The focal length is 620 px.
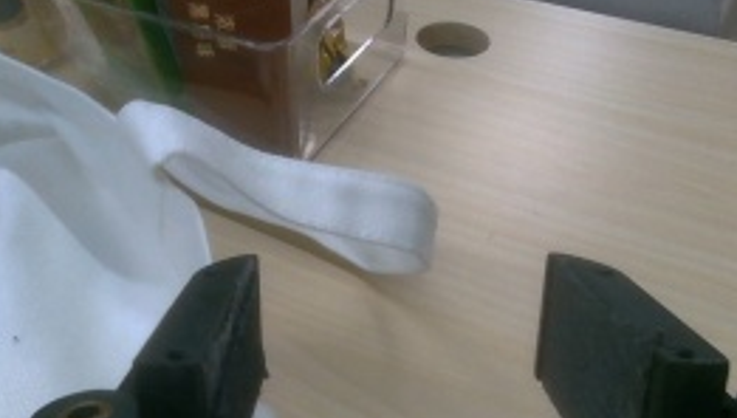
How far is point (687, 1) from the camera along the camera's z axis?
1992mm

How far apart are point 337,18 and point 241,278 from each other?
0.757 feet

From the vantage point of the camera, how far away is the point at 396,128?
1.155 ft

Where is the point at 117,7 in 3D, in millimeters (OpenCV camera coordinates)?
(-112, -89, 276)

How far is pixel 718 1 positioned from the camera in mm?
1994

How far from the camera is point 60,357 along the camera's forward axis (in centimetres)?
14.7

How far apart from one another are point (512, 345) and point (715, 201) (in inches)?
5.72

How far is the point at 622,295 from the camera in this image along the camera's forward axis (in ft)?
0.279

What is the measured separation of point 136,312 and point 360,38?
0.220m

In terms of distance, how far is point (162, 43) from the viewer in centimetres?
28.4

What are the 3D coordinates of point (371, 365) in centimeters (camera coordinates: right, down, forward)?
(0.1, 6.2, 23.8)

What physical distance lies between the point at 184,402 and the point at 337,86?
10.89 inches

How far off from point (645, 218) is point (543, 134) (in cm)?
7.7

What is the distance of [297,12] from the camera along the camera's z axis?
10.88 inches

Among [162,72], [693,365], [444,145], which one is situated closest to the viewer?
[693,365]

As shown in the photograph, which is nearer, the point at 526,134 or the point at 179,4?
the point at 179,4

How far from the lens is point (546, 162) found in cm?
33.2

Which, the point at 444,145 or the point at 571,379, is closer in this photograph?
the point at 571,379

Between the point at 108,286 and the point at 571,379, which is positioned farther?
the point at 108,286

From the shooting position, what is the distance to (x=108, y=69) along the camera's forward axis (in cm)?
32.2

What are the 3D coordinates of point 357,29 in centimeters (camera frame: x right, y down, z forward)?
(-0.7, -9.8, 34.8)

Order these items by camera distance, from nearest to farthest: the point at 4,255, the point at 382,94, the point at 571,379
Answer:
1. the point at 571,379
2. the point at 4,255
3. the point at 382,94

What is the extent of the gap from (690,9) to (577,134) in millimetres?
1900
